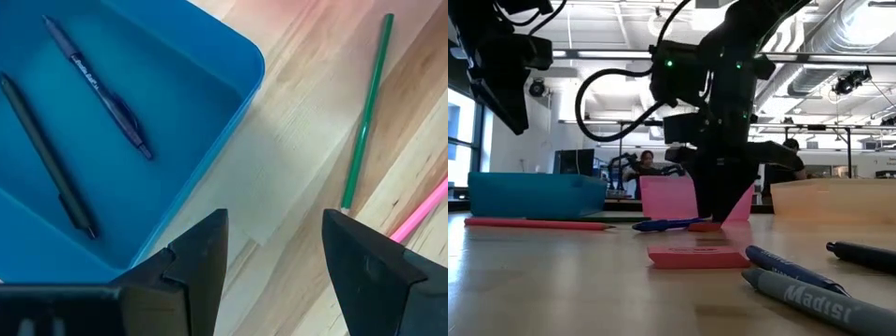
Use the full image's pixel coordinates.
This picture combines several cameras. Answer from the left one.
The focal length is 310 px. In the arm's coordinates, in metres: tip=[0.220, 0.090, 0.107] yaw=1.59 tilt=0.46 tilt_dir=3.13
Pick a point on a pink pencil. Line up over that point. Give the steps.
Pink pencil: at (443, 188)
Where the gripper would land: (264, 215)
Offset right in the image ≈ 0.138 m
Offset up in the image ≈ 0.019 m
Image right, in the arm's axes = (cos(yaw), sin(yaw)) = (cos(1.59), sin(1.59)) = (-0.019, 1.000)
Image up, in the arm's axes = (-sin(yaw), cos(yaw)) = (-1.000, -0.019)
Move = offset right × image right + offset up × image up = 0.138 × (-0.019, 1.000) + 0.019 × (-1.000, -0.019) = (-0.022, 0.138) m
Target = tip + move = (0.220, 0.090) + (-0.022, 0.138) = (0.198, 0.228) m
Distance to move = √((-0.022)² + 0.138²) = 0.140 m
Lined up before the move (within 0.02 m)? 0.140 ≥ 0.02, so no
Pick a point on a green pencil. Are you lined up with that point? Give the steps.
Green pencil: at (366, 112)
Where the gripper would land: (264, 215)
Offset right in the image ≈ 0.081 m
Offset up in the image ≈ 0.079 m
Image right, in the arm's axes = (cos(yaw), sin(yaw)) = (cos(1.59), sin(1.59)) = (-0.019, 1.000)
Image up, in the arm's axes = (-sin(yaw), cos(yaw)) = (-1.000, -0.019)
Move = offset right × image right + offset up × image up = 0.081 × (-0.019, 1.000) + 0.079 × (-1.000, -0.019) = (-0.081, 0.079) m
Target = tip + move = (0.220, 0.090) + (-0.081, 0.079) = (0.139, 0.169) m
Distance to move = √((-0.081)² + 0.079²) = 0.113 m
Lined up (within 0.02 m)? 0.113 ≥ 0.02, so no
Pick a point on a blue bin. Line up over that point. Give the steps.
Blue bin: at (138, 122)
Where the gripper would land: (264, 215)
Offset right in the image ≈ -0.098 m
Offset up in the image ≈ 0.072 m
Image right, in the arm's axes = (cos(yaw), sin(yaw)) = (cos(1.59), sin(1.59)) = (-0.019, 1.000)
Image up, in the arm's axes = (-sin(yaw), cos(yaw)) = (-1.000, -0.019)
Move = offset right × image right + offset up × image up = -0.098 × (-0.019, 1.000) + 0.072 × (-1.000, -0.019) = (-0.070, -0.099) m
Target = tip + move = (0.220, 0.090) + (-0.070, -0.099) = (0.150, -0.009) m
Distance to move = √((-0.070)² + (-0.099)²) = 0.121 m
Lined up before the move (within 0.02 m)? 0.121 ≥ 0.02, so no
